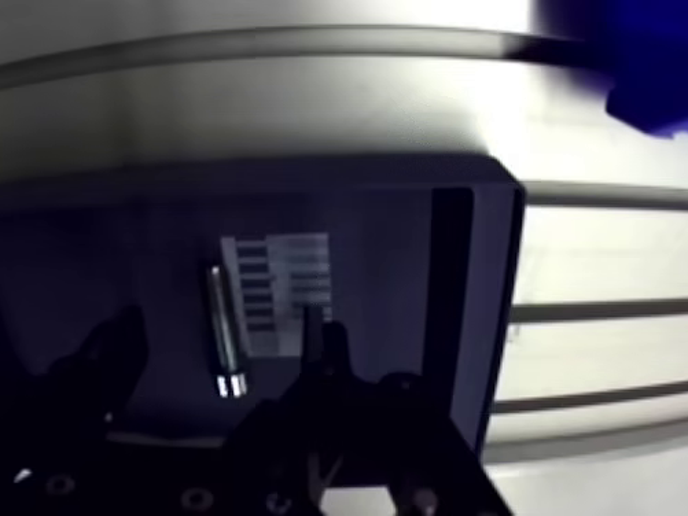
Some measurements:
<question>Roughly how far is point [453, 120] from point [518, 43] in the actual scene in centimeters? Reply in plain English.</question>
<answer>The distance from point [453, 120] to point [518, 43] is 3.6 cm.</answer>
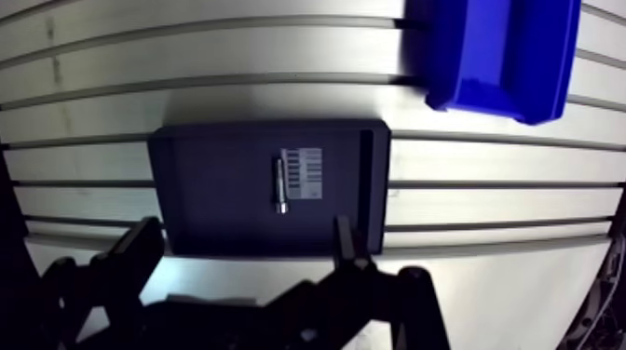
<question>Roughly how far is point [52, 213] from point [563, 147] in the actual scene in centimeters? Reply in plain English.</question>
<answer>The distance from point [52, 213] to point [563, 147] is 60.1 cm.</answer>
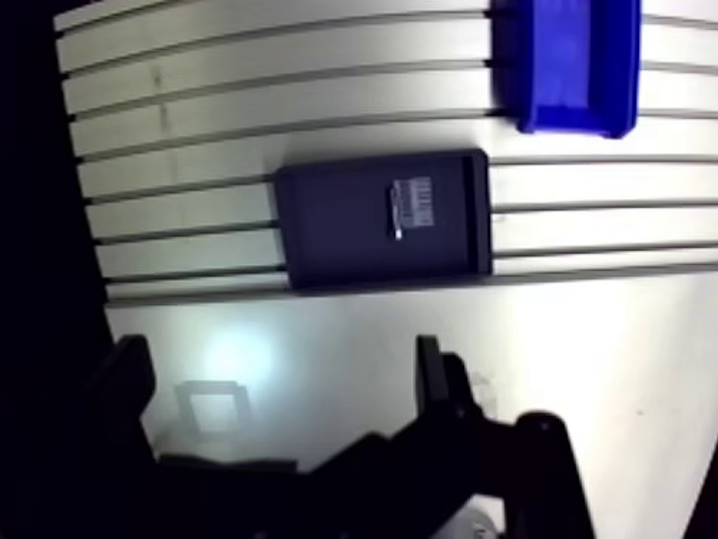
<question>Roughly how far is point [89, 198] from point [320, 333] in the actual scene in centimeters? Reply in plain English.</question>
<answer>The distance from point [89, 198] to point [320, 333] is 31.2 cm.</answer>
